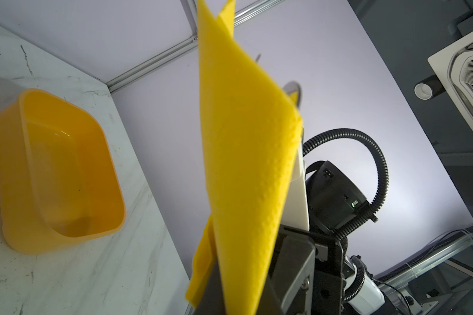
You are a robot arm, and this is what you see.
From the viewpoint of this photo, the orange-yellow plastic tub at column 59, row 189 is 0.349 metres away.
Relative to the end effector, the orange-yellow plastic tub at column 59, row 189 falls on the left.
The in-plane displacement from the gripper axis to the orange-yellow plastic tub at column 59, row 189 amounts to 0.316 metres to the left and 0.146 metres down.
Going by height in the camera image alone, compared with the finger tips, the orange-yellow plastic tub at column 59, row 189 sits higher.
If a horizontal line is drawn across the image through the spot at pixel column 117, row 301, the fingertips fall above it.
